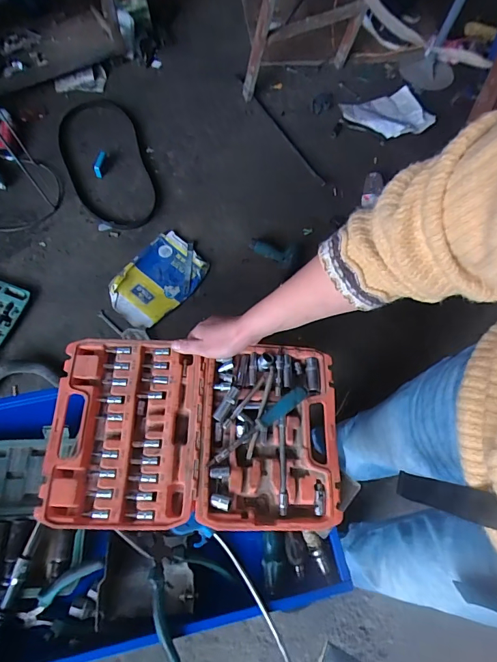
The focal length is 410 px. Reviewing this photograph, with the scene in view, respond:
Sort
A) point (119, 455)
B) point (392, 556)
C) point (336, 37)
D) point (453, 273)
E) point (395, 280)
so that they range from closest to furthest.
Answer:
point (453, 273) < point (395, 280) < point (119, 455) < point (392, 556) < point (336, 37)

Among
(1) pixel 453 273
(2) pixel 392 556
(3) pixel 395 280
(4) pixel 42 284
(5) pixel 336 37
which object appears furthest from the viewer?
(5) pixel 336 37

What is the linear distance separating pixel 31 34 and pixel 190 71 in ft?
1.821

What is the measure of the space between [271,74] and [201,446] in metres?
1.603

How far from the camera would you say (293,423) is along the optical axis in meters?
0.568

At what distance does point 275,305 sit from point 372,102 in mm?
1631

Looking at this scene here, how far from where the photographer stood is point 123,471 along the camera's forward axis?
0.521 meters

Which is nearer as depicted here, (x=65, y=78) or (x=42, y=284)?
(x=42, y=284)

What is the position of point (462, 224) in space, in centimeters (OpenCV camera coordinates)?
(14.6, -7.3, 27.8)

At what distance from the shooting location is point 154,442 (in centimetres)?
53.7

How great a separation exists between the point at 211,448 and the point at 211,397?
2.62 inches

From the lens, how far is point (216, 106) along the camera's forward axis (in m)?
1.541

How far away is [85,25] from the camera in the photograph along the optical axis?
1442 mm

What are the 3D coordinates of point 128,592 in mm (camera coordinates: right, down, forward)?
(-159, 346, 538)

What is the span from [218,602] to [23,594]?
0.825 feet

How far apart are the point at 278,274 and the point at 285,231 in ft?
0.548

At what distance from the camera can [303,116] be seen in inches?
62.82

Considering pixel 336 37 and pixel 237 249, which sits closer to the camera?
pixel 237 249

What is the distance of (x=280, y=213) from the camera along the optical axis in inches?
62.92

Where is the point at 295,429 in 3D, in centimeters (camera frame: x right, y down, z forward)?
(6.6, 13.8, 56.7)

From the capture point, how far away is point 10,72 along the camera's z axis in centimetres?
139.9

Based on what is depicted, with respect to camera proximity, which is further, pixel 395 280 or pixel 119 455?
pixel 119 455

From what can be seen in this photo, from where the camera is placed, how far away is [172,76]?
1554 millimetres
